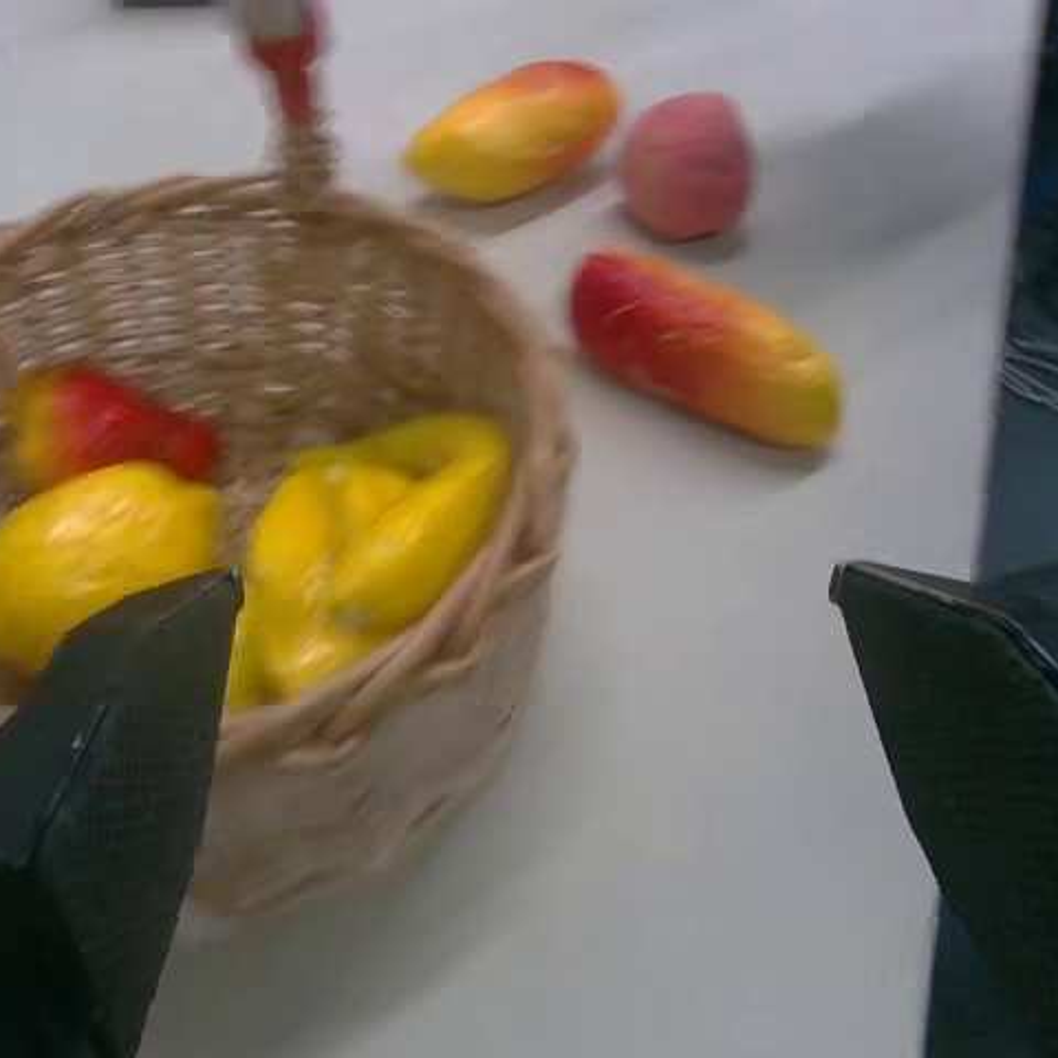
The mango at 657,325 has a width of 4.5 centimeters.
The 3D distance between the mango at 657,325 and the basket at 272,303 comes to 14.1 centimeters.
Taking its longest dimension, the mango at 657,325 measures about 11.1 centimeters.
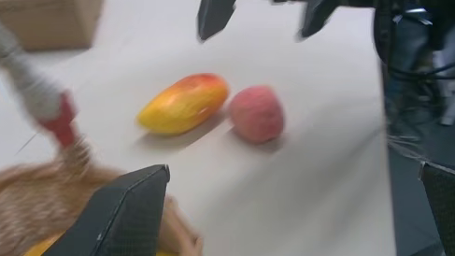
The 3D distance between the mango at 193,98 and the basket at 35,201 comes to 19.6 centimeters.
